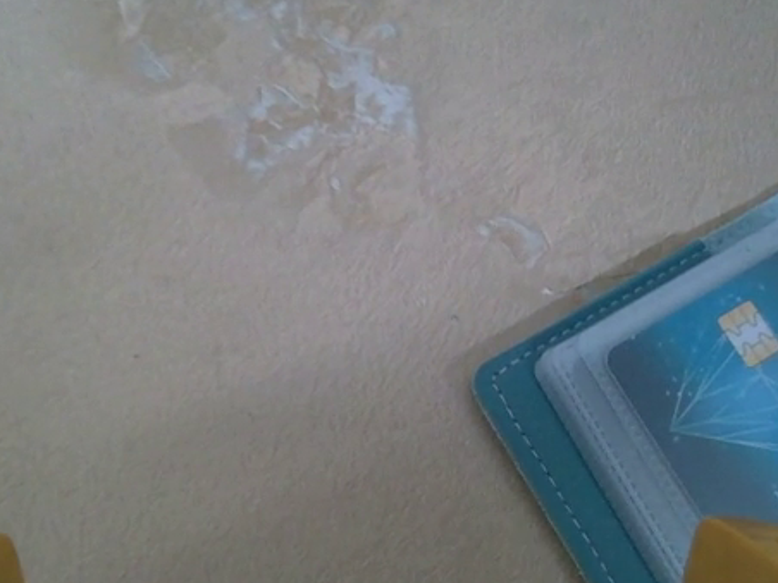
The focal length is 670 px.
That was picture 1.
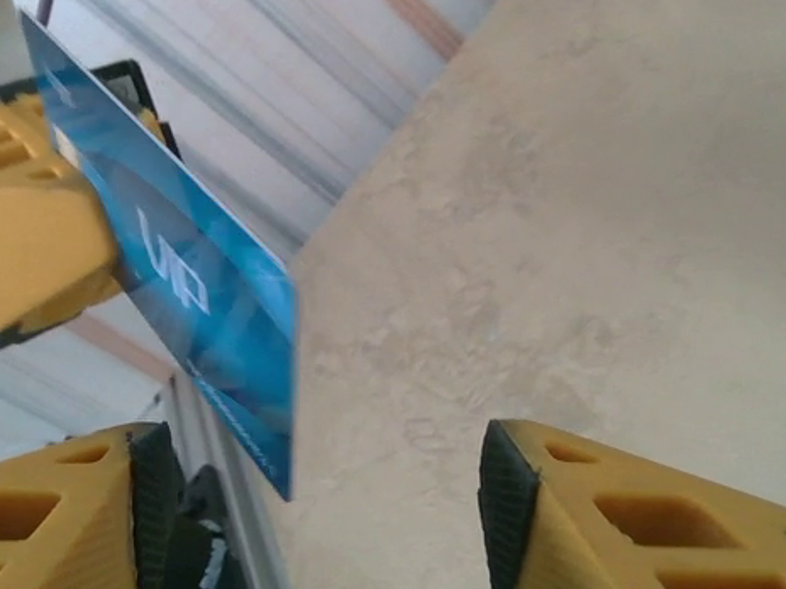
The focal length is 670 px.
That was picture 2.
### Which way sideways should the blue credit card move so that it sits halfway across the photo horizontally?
right

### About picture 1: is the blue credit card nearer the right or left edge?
right

